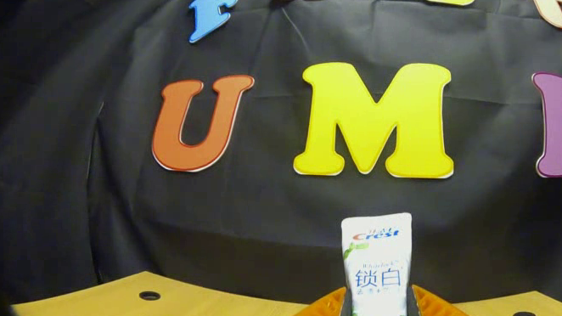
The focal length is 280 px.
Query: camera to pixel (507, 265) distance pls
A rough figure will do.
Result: Approximately 0.41 meters.
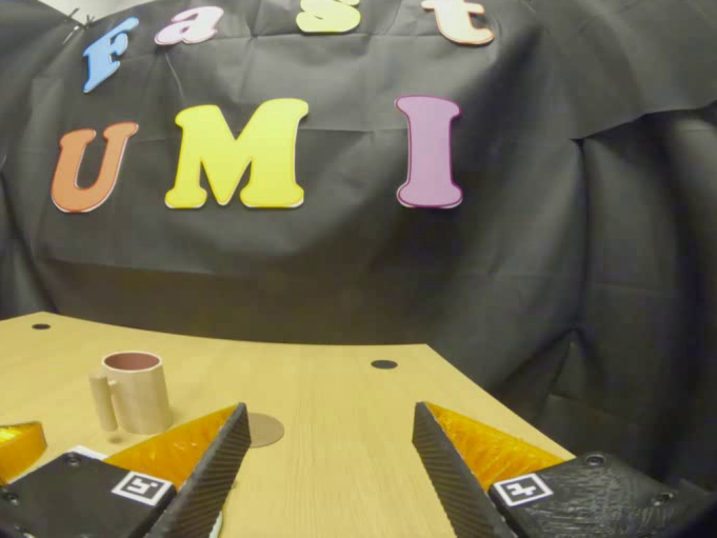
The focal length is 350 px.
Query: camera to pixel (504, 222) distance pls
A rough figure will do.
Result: Approximately 0.76 meters.
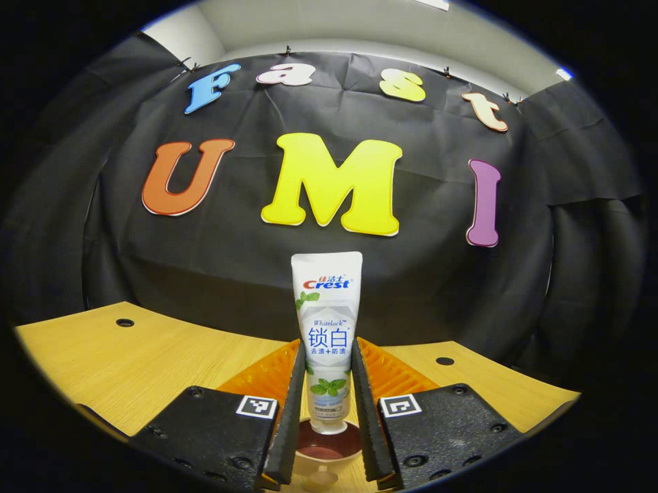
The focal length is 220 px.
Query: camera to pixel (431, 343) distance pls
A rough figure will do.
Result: Approximately 0.55 meters.
